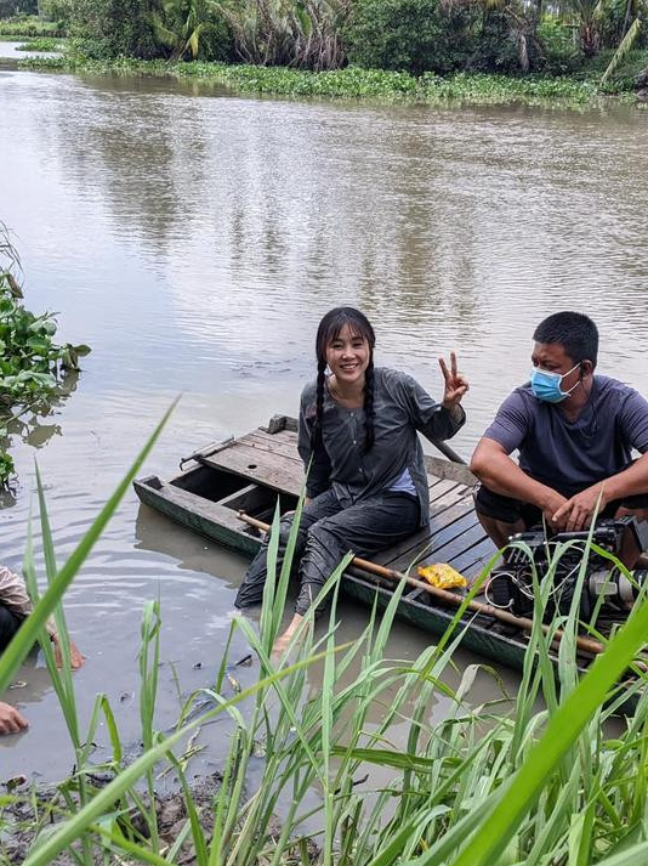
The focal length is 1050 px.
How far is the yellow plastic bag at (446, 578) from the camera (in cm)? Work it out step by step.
Opposite edges: (418, 568), (469, 585)
Real size ≈ 21.0 cm
Apparent size = sqrt((469 - 418)^2 + (585 - 568)^2) = 54 px
Distance from the camera = focal length * real size / apparent size = 1050 * 21.0 / 54 = 408.3 cm
